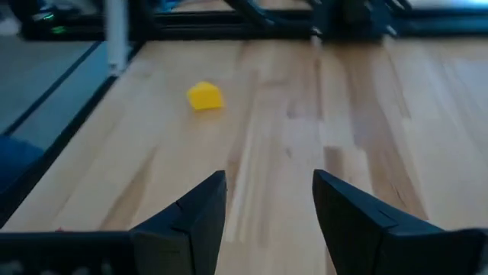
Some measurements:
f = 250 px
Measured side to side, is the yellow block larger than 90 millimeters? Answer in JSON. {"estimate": false}
